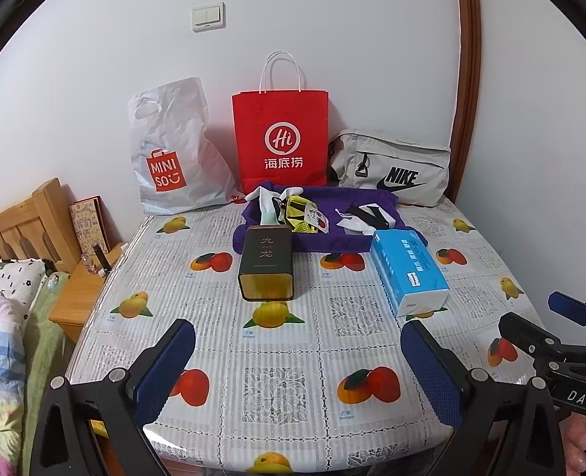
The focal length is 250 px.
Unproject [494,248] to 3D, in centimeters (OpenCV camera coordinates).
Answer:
(64.3, 2.5, 60.1)

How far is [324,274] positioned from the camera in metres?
0.428

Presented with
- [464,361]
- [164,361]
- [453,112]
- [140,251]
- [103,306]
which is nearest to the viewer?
[164,361]

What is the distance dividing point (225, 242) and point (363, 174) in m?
0.378

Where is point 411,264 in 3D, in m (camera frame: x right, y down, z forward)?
(0.187, 0.040, 0.358)

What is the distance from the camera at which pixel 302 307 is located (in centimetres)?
37.2

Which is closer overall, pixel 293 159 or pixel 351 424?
pixel 351 424

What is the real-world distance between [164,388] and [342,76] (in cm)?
75.2

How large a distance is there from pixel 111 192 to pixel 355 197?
0.801 m

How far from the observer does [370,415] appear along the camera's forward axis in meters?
0.230

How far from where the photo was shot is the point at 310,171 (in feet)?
2.066

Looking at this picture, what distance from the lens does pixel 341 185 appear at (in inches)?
26.41

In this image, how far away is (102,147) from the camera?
596 millimetres

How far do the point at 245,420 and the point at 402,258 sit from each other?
328mm

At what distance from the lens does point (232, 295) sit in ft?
1.281

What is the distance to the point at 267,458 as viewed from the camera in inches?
7.51

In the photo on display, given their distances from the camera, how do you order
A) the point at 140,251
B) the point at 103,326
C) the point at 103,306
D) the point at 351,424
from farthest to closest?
the point at 140,251 → the point at 103,306 → the point at 103,326 → the point at 351,424

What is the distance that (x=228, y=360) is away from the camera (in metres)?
0.294

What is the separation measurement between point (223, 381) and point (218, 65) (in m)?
0.712

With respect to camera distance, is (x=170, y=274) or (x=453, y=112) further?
(x=453, y=112)

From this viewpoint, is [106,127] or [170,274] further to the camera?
[106,127]

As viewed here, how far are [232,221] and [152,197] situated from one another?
0.726ft

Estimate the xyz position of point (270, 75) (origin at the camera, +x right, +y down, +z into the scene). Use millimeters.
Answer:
(-62, -444, 571)
